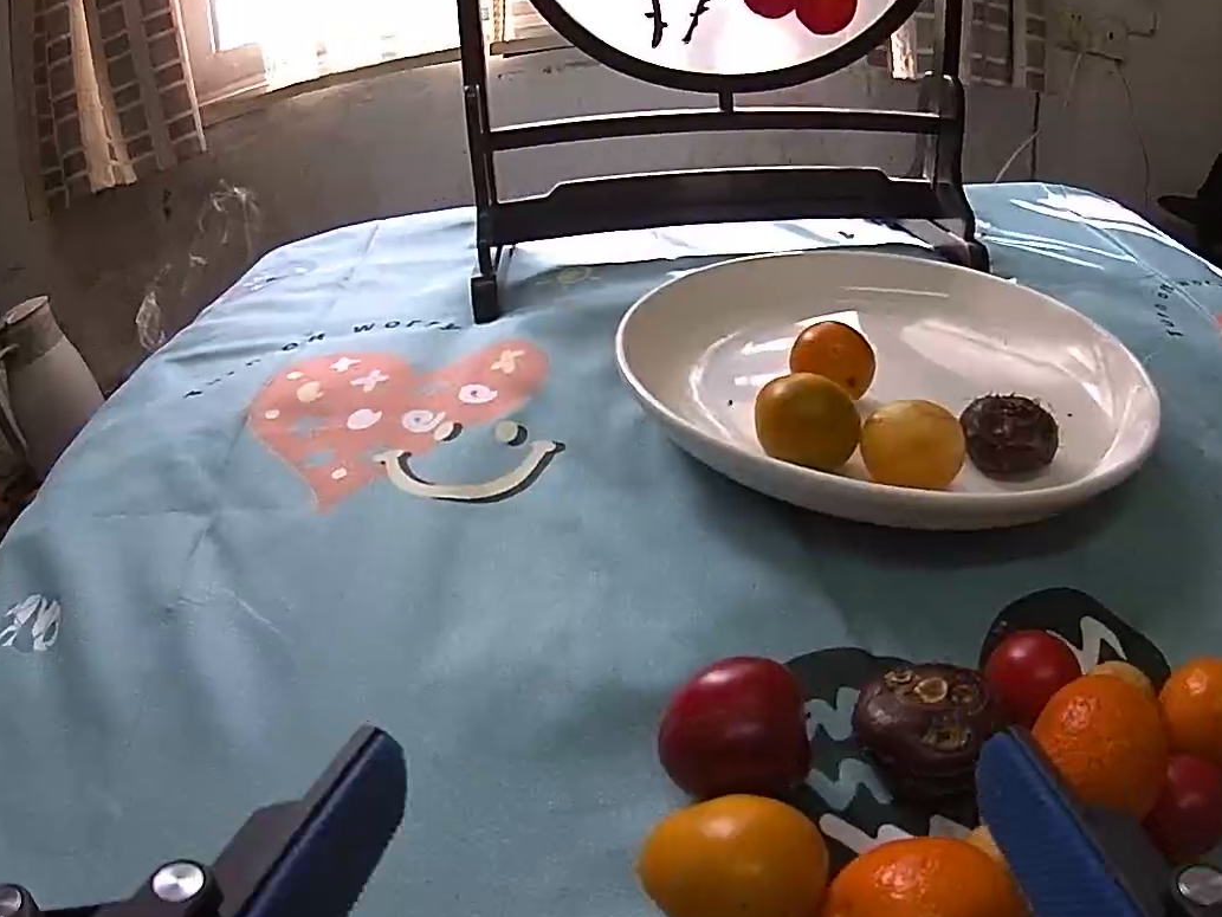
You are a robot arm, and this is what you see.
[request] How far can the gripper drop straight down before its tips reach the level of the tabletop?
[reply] I'd estimate 0.06 meters.
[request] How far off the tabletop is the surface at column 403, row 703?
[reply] Its height is 0.00 meters.
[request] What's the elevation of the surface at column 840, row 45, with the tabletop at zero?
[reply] It's 0.15 meters up.
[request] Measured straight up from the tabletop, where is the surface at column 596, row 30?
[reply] Its height is 0.16 meters.
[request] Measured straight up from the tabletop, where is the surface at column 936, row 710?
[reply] It's 0.02 meters up.
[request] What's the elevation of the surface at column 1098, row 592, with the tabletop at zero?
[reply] It's 0.00 meters up.
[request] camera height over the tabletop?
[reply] It's 0.17 meters up.
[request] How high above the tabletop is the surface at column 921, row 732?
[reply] Its height is 0.02 meters.
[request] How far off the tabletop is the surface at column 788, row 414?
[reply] It's 0.03 meters up.
